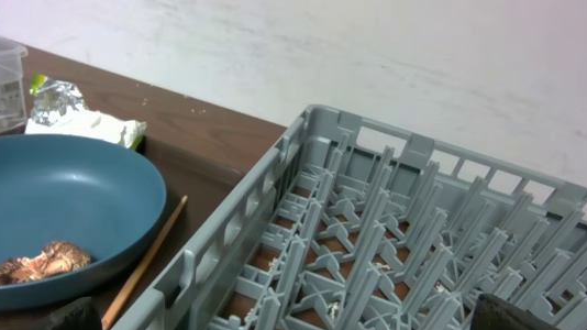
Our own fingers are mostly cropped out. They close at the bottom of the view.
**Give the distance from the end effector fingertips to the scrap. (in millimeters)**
approximately 256 millimetres

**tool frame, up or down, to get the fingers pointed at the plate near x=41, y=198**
down

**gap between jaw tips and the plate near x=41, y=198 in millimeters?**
approximately 349 millimetres

